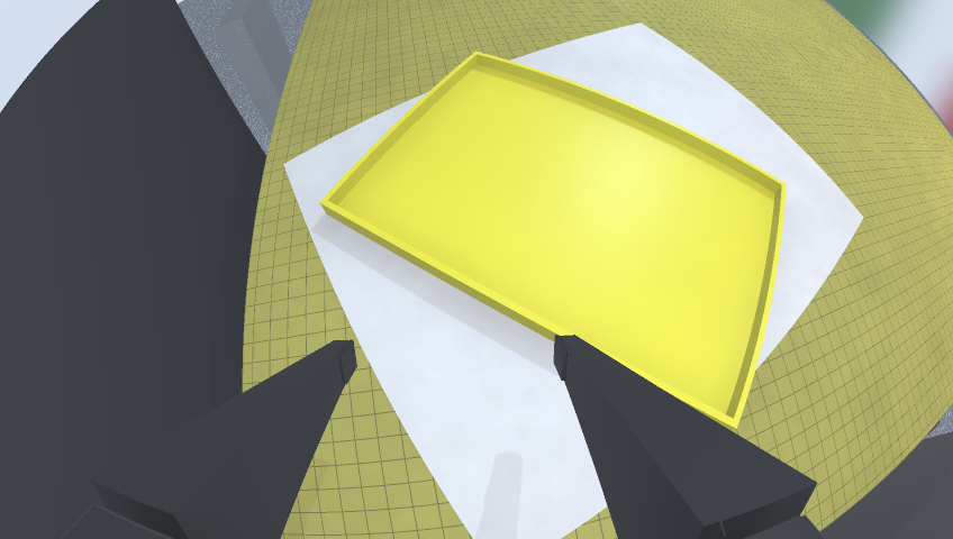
### What's the forward offset of the tray @ 581,224 from the fingertips along the tool axis, in centimeters? Round it. Spell it out.
Nine centimetres

### Suppose you drive the end effector forward by 20 centimetres. Would you still come up short of point 292,258? (yes/no)
No

### Left or right of the claw is the tray @ 581,224?
Right

### I want to know the distance between the gripper fingertips and point 52,241. In centimeters, please. Round it. Spell it out.
Forty-four centimetres

### Relative to the gripper's current aim, how far over and up or down is point 745,302, in centimeters? Round it. Spell it out.
Right nineteen centimetres, up zero centimetres

